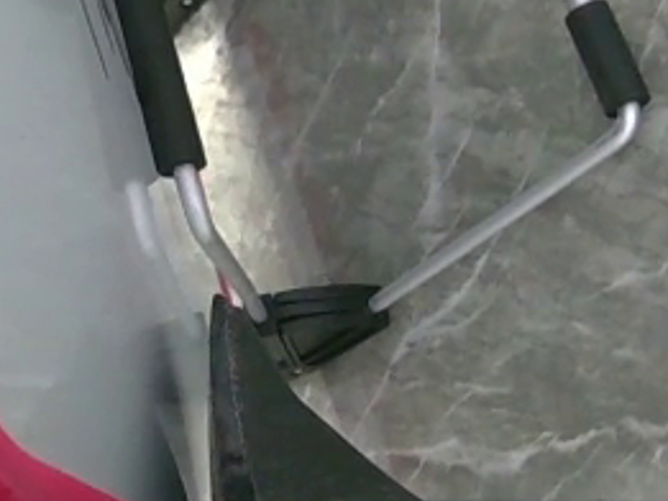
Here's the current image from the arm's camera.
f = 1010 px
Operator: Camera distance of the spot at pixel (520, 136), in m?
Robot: 0.262 metres
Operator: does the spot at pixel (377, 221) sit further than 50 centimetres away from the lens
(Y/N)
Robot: N
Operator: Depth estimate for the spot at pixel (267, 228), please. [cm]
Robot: 35.1 centimetres
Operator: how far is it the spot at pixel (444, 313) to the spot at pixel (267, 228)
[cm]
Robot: 8.8 centimetres
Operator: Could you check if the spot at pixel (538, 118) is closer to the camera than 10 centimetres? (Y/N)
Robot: N
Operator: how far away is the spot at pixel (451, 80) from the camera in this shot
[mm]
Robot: 280 millimetres
